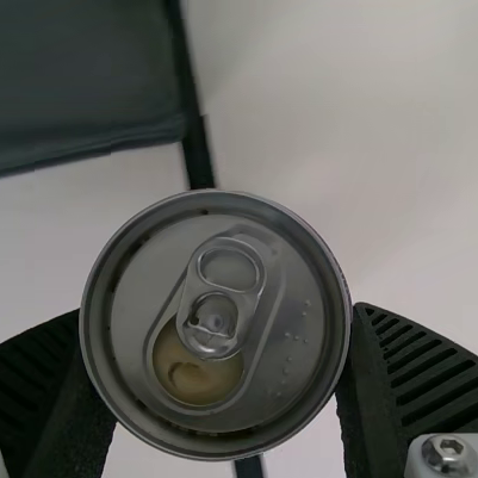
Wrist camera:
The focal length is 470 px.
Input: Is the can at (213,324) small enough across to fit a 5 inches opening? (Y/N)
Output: Y
